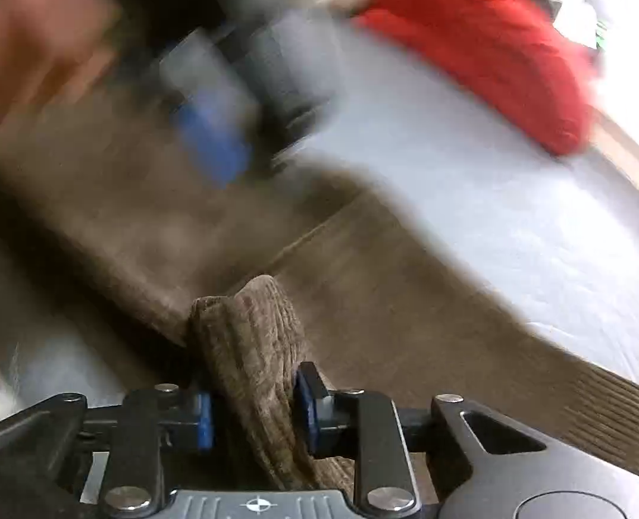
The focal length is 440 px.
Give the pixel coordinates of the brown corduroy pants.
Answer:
(259,372)

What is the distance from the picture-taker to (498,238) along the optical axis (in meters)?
0.49

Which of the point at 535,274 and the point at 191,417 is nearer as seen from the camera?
the point at 191,417

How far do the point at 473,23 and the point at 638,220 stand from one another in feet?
2.04

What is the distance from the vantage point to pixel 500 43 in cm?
80.5

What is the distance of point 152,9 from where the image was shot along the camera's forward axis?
0.12 metres

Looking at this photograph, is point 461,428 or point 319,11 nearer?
point 461,428

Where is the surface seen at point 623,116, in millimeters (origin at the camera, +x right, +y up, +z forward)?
(1002, 457, 1153)

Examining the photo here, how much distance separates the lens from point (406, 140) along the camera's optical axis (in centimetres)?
56.7

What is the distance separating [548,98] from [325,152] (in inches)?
25.02

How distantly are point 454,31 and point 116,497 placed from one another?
3.334ft

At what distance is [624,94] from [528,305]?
1.26 m

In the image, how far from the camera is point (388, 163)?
19.50 inches

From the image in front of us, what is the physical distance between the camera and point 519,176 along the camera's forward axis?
67.3cm

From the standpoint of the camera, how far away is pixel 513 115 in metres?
0.88

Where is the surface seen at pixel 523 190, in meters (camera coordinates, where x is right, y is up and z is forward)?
(0.319, 0.106, 0.638)

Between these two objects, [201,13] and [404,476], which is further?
[201,13]

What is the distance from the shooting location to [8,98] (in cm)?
9.2
